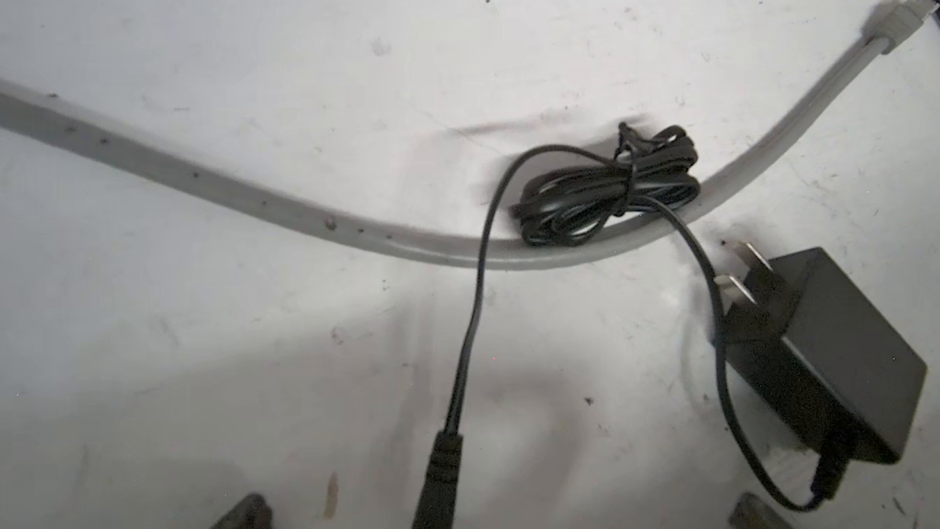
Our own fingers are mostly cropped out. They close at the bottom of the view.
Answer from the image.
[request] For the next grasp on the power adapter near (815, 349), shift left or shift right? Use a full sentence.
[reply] Compared with the jaws, the power adapter near (815, 349) is off to the right.
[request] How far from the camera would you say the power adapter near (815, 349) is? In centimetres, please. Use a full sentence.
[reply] The power adapter near (815, 349) has a depth from the camera of 12.5 centimeters.
